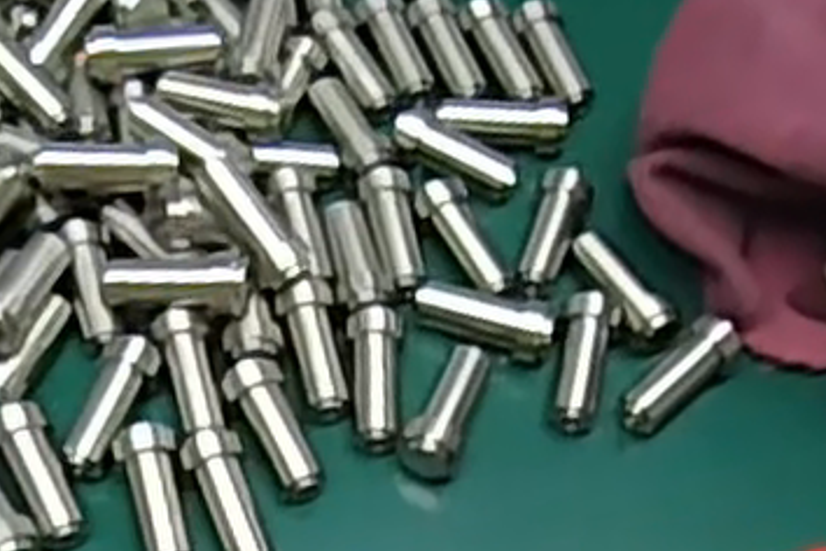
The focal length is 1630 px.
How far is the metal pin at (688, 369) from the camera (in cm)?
30.5
